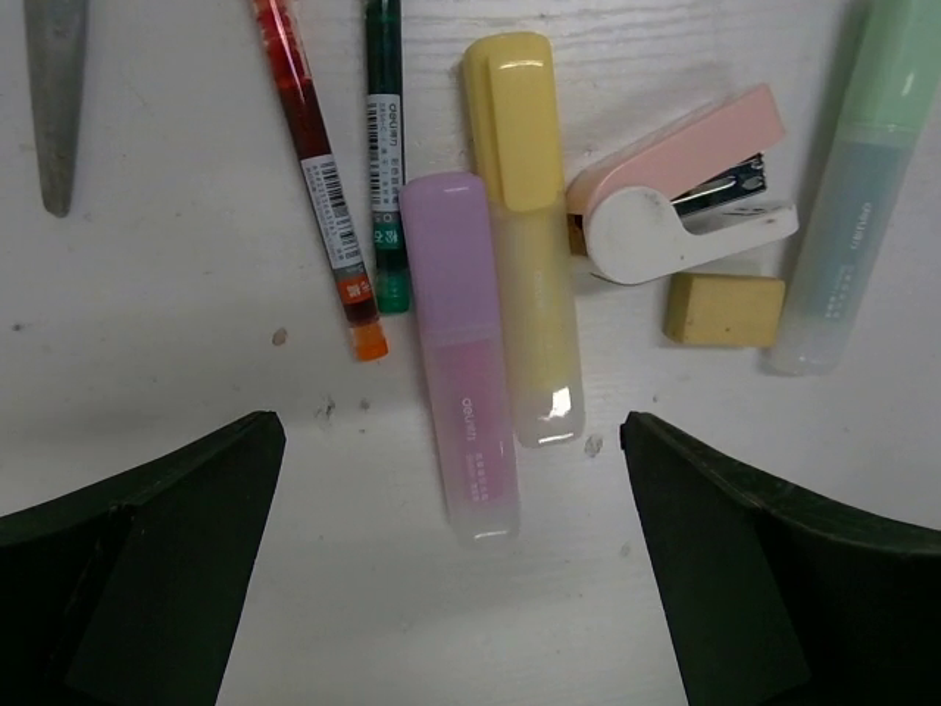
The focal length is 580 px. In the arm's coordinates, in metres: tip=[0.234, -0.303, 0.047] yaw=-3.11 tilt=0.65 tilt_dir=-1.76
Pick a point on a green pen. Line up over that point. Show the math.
Green pen: pixel (384, 161)
Going straight down, the gripper lands at: (443, 398)
Offset right in the image ≈ -0.014 m
Offset up in the image ≈ 0.066 m
Image right, in the arm's axes = (cos(yaw), sin(yaw)) = (cos(-3.11), sin(-3.11)) = (-1.000, -0.032)
Image up, in the arm's axes = (-sin(yaw), cos(yaw)) = (0.032, -1.000)
Move = offset right × image right + offset up × image up = -0.014 × (-1.000, -0.032) + 0.066 × (0.032, -1.000) = (0.016, -0.066) m
Goal = tip + move = (0.234, -0.303) + (0.016, -0.066) = (0.250, -0.369) m
Length of the move = √(0.016² + (-0.066)²) = 0.068 m
Lined up already (within 0.02 m)? 0.068 ≥ 0.02, so no
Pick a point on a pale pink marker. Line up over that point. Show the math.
Pale pink marker: pixel (465, 353)
Going straight down, the gripper lands at: (443, 398)
Offset right in the image ≈ 0.006 m
Offset up in the image ≈ 0.014 m
Image right, in the arm's axes = (cos(yaw), sin(yaw)) = (cos(-3.11), sin(-3.11)) = (-1.000, -0.032)
Image up, in the arm's axes = (-sin(yaw), cos(yaw)) = (0.032, -1.000)
Move = offset right × image right + offset up × image up = 0.006 × (-1.000, -0.032) + 0.014 × (0.032, -1.000) = (-0.006, -0.014) m
Goal = tip + move = (0.234, -0.303) + (-0.006, -0.014) = (0.228, -0.317) m
Length of the move = √((-0.006)² + (-0.014)²) = 0.015 m
Lined up already (within 0.02 m)? 0.015 < 0.02, so yes
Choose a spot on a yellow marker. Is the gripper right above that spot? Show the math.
Yellow marker: pixel (522, 236)
Going straight down, the gripper lands at: (443, 398)
Offset right in the image ≈ 0.022 m
Offset up in the image ≈ 0.046 m
Image right, in the arm's axes = (cos(yaw), sin(yaw)) = (cos(-3.11), sin(-3.11)) = (-1.000, -0.032)
Image up, in the arm's axes = (-sin(yaw), cos(yaw)) = (0.032, -1.000)
Move = offset right × image right + offset up × image up = 0.022 × (-1.000, -0.032) + 0.046 × (0.032, -1.000) = (-0.021, -0.047) m
Goal = tip + move = (0.234, -0.303) + (-0.021, -0.047) = (0.213, -0.350) m
Length of the move = √((-0.021)² + (-0.047)²) = 0.051 m
Lined up (within 0.02 m)? 0.051 ≥ 0.02, so no
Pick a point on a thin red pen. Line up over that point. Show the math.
Thin red pen: pixel (315, 161)
Going straight down, the gripper lands at: (443, 398)
Offset right in the image ≈ -0.032 m
Offset up in the image ≈ 0.067 m
Image right, in the arm's axes = (cos(yaw), sin(yaw)) = (cos(-3.11), sin(-3.11)) = (-1.000, -0.032)
Image up, in the arm's axes = (-sin(yaw), cos(yaw)) = (0.032, -1.000)
Move = offset right × image right + offset up × image up = -0.032 × (-1.000, -0.032) + 0.067 × (0.032, -1.000) = (0.034, -0.066) m
Goal = tip + move = (0.234, -0.303) + (0.034, -0.066) = (0.268, -0.369) m
Length of the move = √(0.034² + (-0.066)²) = 0.074 m
Lined up already (within 0.02 m)? 0.074 ≥ 0.02, so no
